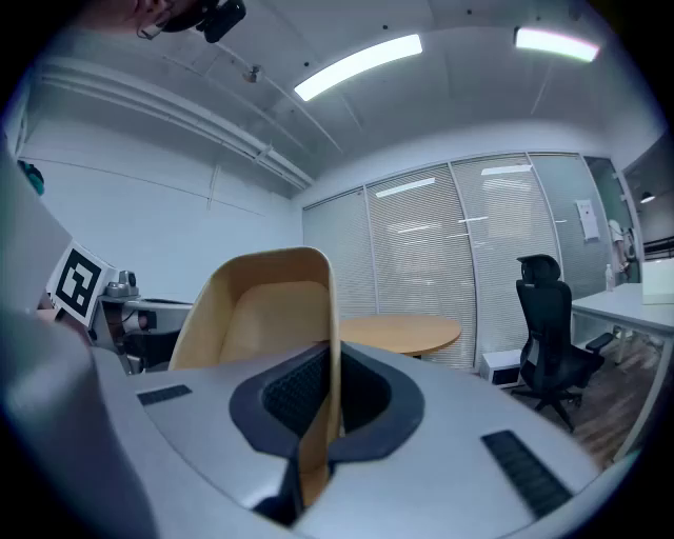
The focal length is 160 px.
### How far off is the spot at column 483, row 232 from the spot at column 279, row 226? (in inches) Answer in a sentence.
The vector from the spot at column 279, row 226 to the spot at column 483, row 232 has a length of 104.5 in.

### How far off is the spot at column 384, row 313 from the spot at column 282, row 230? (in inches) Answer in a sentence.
The vector from the spot at column 282, row 230 to the spot at column 384, row 313 has a length of 75.0 in.

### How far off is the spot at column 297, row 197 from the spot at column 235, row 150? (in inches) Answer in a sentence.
The vector from the spot at column 235, row 150 to the spot at column 297, row 197 has a length of 49.6 in.

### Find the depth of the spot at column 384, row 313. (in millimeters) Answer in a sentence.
Measured from the camera, the spot at column 384, row 313 is 1790 mm away.

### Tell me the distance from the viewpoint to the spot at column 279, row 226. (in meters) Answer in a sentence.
Seen from the camera, the spot at column 279, row 226 lies at a depth of 2.359 m.

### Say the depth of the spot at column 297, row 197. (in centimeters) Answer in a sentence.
The spot at column 297, row 197 lies at roughly 262.4 cm from the camera.

